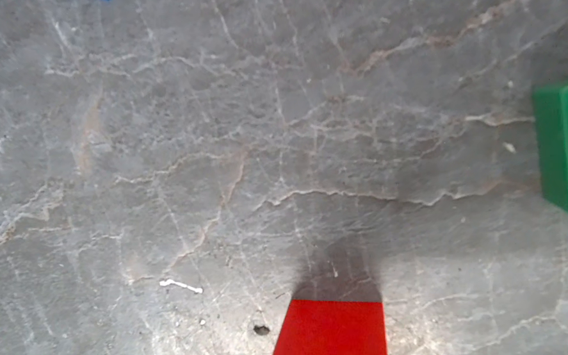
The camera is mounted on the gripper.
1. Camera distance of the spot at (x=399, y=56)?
Approximately 12.8 cm
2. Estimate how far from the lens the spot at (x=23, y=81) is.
Approximately 15.0 cm
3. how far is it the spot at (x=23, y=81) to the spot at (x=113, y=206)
Approximately 4.5 cm
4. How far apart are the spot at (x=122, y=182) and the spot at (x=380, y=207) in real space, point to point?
Approximately 8.6 cm
